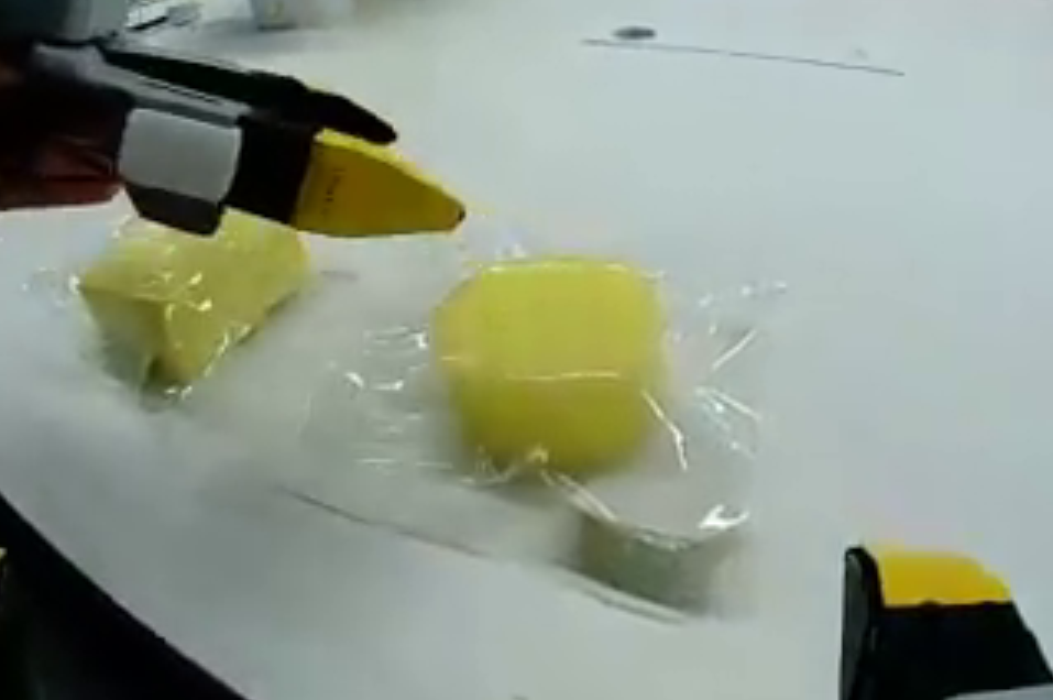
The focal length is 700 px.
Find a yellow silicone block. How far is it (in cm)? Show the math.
Pixel: (549, 348)
Edge pixels: (443, 366), (661, 366)
Size in the image = 661 - 443 = 218 px
True size ≈ 6.9 cm
Distance = focal length × true size / size in the image = 700 × 6.9 / 218 = 22.2 cm
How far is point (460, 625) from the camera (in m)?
0.174
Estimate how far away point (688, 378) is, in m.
0.239
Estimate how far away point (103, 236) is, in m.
0.418
